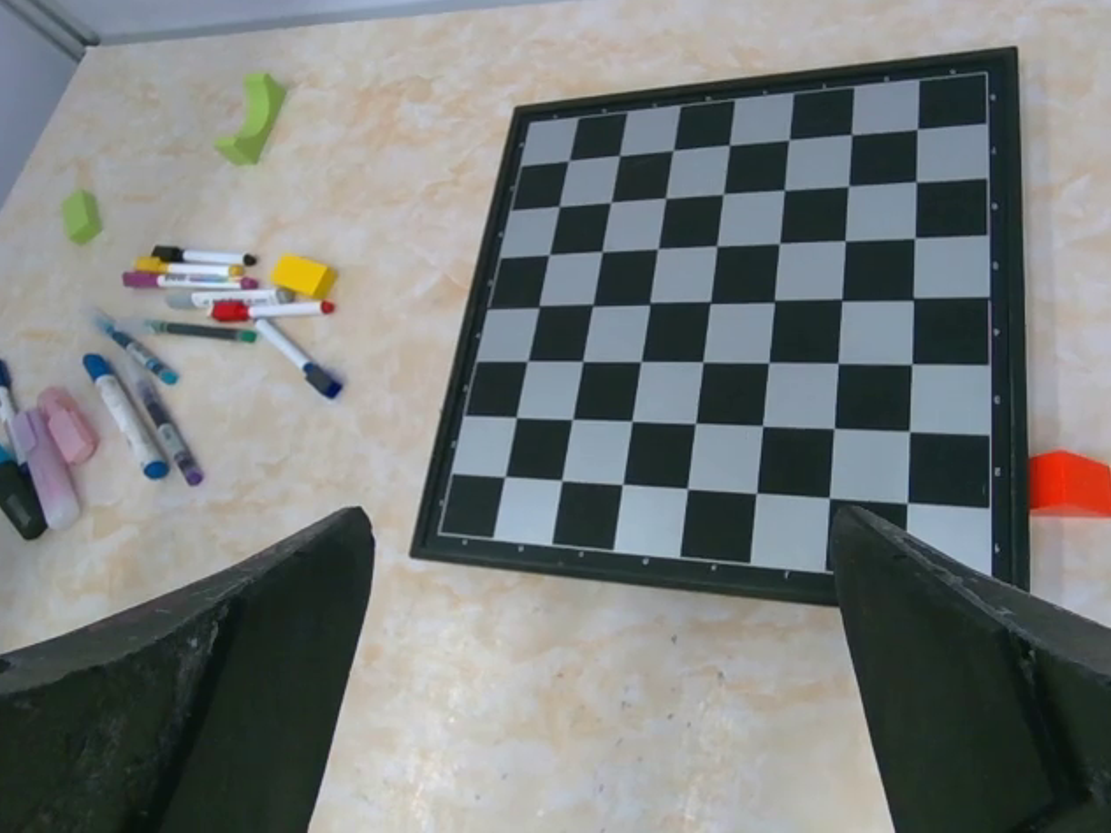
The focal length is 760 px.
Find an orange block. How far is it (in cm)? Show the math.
Pixel: (1069, 477)
Opposite edges: (1072, 454), (1072, 515)
Span in pixels = 515 - 454 = 61 px
Physical span: about 2.8 cm
Depth = focal length * physical span / span in pixels = 760 * 2.8 / 61 = 34.9 cm
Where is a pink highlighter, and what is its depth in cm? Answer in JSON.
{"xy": [34, 445], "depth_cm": 58.1}
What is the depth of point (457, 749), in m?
0.408
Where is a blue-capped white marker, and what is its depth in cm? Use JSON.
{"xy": [127, 420], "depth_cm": 56.5}
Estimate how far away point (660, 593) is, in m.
0.402
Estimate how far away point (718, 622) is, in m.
0.387
